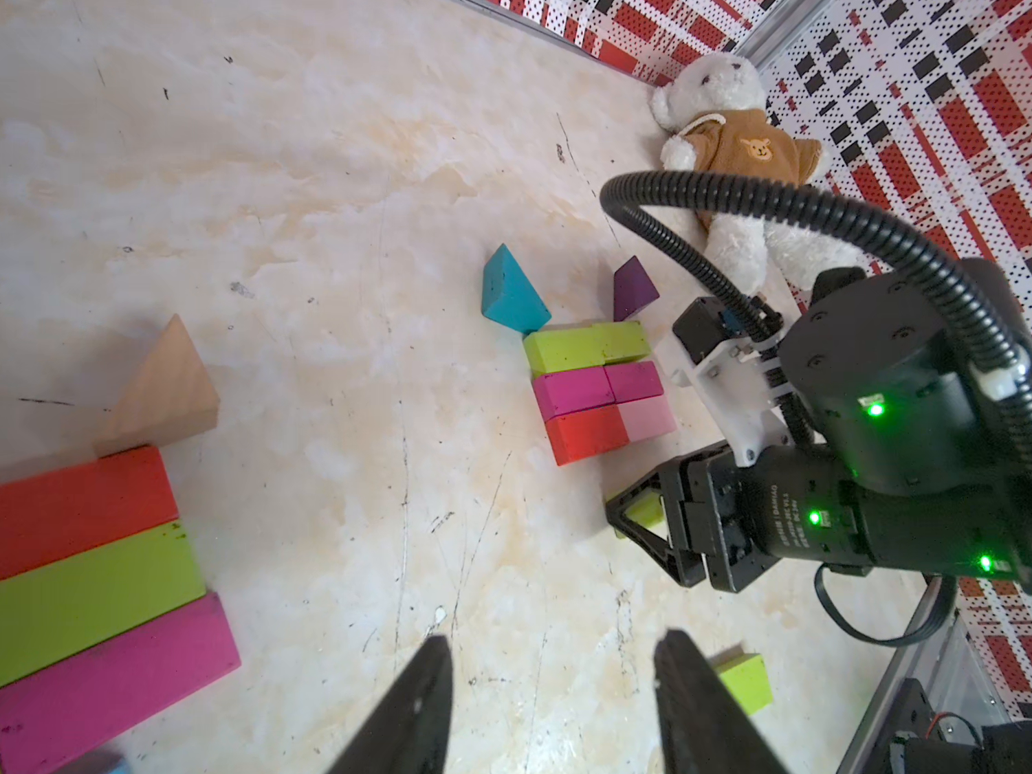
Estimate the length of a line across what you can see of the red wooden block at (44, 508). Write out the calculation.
True size ≈ 2.9 cm
Edges: (34, 476), (60, 559)
Apparent size = √((60 - 34)² + (559 - 476)²) = 87 px
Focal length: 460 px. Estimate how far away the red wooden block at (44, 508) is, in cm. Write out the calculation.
Depth = focal length · true size / apparent size = 460 · 2.9 / 87 = 15.3 cm
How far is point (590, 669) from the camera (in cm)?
27.8
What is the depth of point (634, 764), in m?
0.274
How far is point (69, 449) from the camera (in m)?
0.180
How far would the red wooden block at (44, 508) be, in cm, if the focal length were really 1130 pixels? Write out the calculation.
Depth = focal length · true size / apparent size = 1130 · 2.9 / 87 = 37.7 cm
